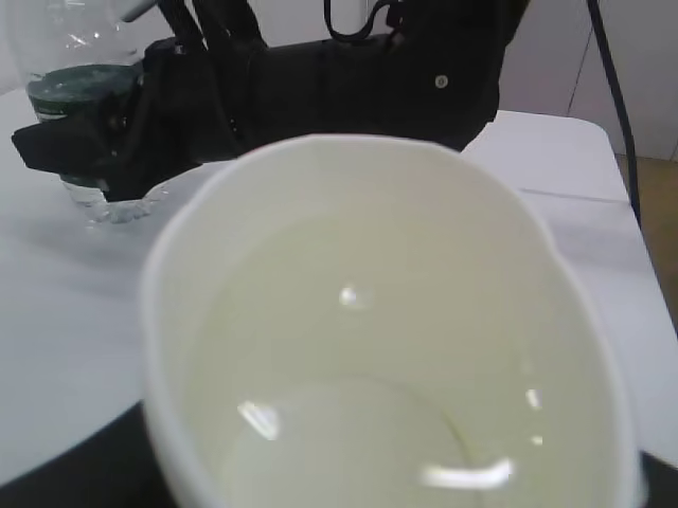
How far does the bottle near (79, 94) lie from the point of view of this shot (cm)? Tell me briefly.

25.7 cm or so.

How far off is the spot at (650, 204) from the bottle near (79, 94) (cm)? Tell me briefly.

Roughly 176.4 cm in a straight line.

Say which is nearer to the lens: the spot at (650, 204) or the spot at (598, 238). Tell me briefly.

The spot at (598, 238) is closest.

